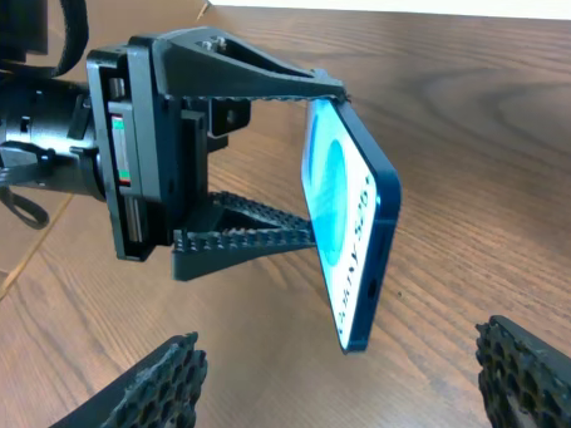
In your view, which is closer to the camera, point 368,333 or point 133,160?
point 368,333

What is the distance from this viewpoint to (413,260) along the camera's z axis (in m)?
0.345

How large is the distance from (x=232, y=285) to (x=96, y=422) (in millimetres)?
390

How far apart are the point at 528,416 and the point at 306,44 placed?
0.556m

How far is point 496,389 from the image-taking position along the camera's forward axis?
0.296 ft

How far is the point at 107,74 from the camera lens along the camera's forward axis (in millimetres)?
165

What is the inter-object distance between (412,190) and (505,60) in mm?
156

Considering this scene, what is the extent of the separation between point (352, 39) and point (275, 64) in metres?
0.363

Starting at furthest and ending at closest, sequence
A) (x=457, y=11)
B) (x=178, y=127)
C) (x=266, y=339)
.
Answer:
(x=457, y=11) > (x=266, y=339) > (x=178, y=127)

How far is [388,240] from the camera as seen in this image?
4.68 inches

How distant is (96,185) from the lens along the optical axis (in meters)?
0.194

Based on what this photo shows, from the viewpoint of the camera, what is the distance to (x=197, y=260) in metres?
0.206

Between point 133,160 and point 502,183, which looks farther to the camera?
point 502,183

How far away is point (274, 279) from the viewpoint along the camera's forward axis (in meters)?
0.423

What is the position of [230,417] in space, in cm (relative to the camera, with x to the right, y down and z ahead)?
(-5.0, 18.9, 38.5)

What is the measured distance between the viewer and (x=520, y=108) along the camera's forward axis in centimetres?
34.4

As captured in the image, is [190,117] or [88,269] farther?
[88,269]

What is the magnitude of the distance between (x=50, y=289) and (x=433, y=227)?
590mm

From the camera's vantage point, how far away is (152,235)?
0.217 m

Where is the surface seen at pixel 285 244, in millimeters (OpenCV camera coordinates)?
(1, 16, 213)

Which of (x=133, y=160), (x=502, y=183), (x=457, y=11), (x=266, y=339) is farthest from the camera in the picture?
(x=457, y=11)

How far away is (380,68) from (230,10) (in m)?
0.388

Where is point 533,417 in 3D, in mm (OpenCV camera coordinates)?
(50, 41, 78)
